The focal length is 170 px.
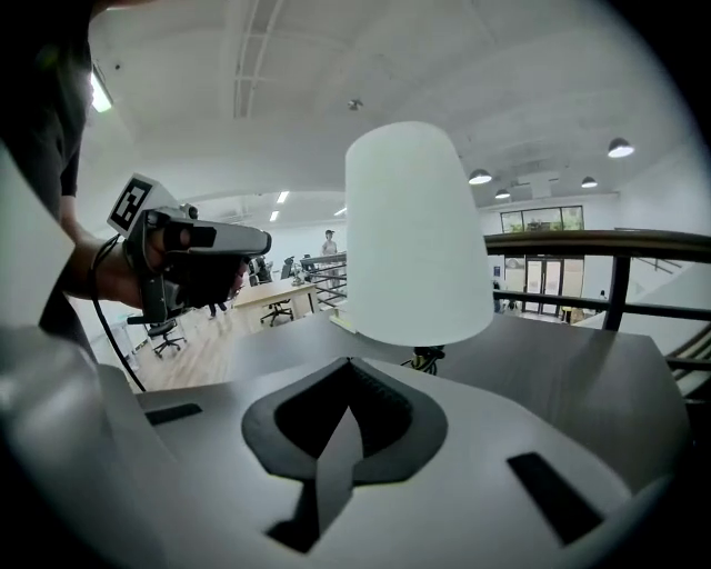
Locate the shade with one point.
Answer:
(416,235)

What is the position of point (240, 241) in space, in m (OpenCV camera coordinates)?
(-0.110, -0.038, 0.140)

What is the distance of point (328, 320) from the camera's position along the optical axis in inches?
28.35

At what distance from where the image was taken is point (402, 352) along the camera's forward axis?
17.14 inches

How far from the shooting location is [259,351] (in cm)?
51.7

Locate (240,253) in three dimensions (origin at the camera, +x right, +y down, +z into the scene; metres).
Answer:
(-0.113, -0.027, 0.145)

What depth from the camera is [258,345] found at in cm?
56.6

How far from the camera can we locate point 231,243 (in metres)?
0.14

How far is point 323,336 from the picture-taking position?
0.59m

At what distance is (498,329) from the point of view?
43.0cm

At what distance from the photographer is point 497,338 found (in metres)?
0.39
